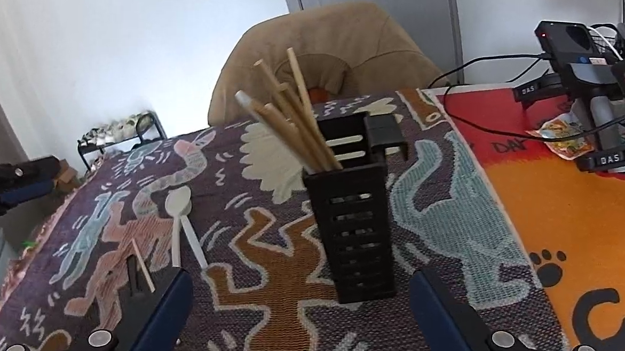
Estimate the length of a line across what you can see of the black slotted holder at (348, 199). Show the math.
Actual size ≈ 14.5 cm
Opposite edges: (343, 303), (359, 112)
Apparent size = √((359 - 343)² + (303 - 112)²) = 192 px
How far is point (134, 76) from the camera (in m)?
1.845
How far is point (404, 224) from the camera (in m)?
0.297
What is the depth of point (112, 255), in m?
0.377
